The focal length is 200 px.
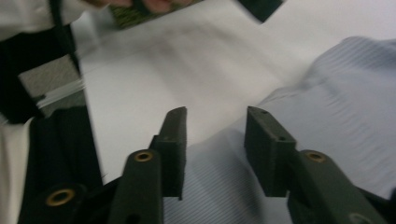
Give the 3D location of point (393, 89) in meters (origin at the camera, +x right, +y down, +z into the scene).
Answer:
(0.180, -0.020, 0.186)

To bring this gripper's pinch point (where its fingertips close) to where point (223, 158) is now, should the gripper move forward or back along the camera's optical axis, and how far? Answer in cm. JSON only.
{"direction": "forward", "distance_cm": 6.0}

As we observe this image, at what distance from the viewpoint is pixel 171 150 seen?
0.075 meters

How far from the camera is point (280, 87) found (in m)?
0.215

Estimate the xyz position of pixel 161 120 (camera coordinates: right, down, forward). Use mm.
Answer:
(-36, 9, 209)

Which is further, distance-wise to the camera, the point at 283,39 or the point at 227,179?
the point at 283,39

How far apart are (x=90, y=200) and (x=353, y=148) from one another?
19.0cm

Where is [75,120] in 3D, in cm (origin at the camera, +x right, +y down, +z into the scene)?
(-19.5, 1.5, 32.1)

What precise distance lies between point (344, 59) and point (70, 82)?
1.389 metres

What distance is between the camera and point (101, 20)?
33.2 centimetres

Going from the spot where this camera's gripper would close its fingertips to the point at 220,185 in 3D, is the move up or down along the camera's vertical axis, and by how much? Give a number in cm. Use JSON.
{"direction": "down", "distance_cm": 5.2}

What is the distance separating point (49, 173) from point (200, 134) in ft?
0.724

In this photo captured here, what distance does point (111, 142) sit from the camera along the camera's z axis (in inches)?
7.91

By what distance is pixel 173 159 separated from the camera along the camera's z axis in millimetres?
76

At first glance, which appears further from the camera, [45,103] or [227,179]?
[45,103]

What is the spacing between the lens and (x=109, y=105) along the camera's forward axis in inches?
9.01

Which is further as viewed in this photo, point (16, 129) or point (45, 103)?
point (45, 103)

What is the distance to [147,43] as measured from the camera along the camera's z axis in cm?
28.4

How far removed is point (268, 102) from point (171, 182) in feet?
0.467

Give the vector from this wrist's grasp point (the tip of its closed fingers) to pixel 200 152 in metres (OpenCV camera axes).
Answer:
(-0.006, 0.030, 0.068)

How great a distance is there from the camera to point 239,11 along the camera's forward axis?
302mm

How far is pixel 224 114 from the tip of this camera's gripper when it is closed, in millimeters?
94

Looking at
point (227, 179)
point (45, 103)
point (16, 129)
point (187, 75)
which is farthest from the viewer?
point (45, 103)

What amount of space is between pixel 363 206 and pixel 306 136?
0.443ft

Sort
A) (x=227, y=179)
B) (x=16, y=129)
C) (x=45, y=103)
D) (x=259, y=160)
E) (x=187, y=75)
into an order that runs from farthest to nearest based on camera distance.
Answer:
1. (x=45, y=103)
2. (x=16, y=129)
3. (x=187, y=75)
4. (x=227, y=179)
5. (x=259, y=160)

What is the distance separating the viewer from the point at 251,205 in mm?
146

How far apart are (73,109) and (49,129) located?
0.056 meters
